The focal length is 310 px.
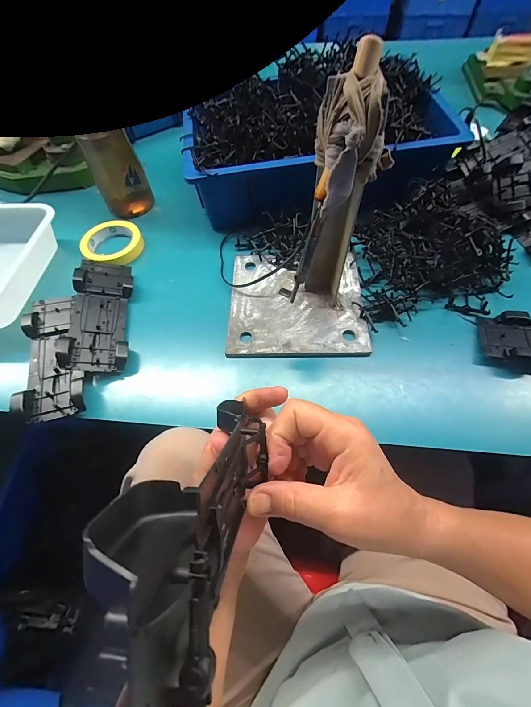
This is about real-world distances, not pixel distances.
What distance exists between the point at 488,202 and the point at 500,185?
28 millimetres

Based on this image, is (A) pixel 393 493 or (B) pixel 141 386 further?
(B) pixel 141 386

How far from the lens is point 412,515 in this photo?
19.4 cm

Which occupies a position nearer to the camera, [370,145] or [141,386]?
[370,145]

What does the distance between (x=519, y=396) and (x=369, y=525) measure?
0.325 meters

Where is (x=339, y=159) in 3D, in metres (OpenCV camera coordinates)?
(0.063, -0.164, 0.259)

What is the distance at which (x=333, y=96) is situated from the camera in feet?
0.860

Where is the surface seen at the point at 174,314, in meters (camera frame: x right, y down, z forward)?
(-0.141, -0.059, 0.471)

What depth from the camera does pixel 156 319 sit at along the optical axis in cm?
46.8

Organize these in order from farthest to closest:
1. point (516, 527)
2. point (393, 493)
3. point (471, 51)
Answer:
point (471, 51)
point (516, 527)
point (393, 493)

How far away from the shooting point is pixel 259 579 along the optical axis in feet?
1.118

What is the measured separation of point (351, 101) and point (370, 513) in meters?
0.299

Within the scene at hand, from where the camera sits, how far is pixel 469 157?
536 mm

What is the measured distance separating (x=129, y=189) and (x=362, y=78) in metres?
0.447

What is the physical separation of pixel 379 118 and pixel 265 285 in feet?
0.862

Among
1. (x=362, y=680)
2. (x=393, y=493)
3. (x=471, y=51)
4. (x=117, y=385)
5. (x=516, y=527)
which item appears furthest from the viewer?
(x=471, y=51)

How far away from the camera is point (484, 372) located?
1.286ft

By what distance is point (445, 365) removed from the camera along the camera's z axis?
40.0 cm

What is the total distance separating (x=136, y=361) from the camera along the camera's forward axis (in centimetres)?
43.7

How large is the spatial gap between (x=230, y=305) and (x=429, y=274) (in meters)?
0.288

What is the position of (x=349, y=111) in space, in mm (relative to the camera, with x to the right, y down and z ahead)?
(67, -195, 246)

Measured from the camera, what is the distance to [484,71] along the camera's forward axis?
0.691 m

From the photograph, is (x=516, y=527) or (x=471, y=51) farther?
(x=471, y=51)
